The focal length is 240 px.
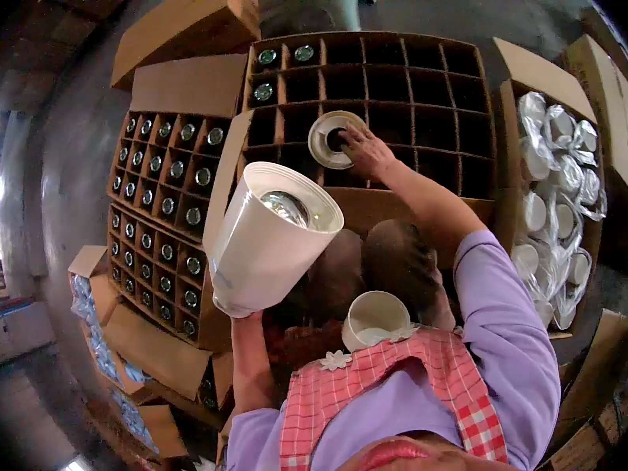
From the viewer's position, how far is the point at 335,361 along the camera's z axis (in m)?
0.28

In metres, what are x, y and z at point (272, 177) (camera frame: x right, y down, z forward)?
(-0.054, -0.077, 0.313)

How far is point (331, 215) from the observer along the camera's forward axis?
1.085 feet

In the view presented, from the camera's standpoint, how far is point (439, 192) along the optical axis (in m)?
0.35

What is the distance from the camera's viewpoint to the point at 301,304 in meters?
0.45

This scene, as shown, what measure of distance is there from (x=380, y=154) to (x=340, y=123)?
0.14 metres

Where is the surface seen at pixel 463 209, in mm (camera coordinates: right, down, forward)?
(231, -40, 325)

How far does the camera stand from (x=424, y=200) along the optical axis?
36.9cm

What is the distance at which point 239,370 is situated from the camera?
36.2cm

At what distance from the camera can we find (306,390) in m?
0.26

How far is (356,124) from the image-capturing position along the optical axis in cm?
48.7

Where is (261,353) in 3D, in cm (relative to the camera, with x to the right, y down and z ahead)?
(-9.1, 20.7, 38.7)

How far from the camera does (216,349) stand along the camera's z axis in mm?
684

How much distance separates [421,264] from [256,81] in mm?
619
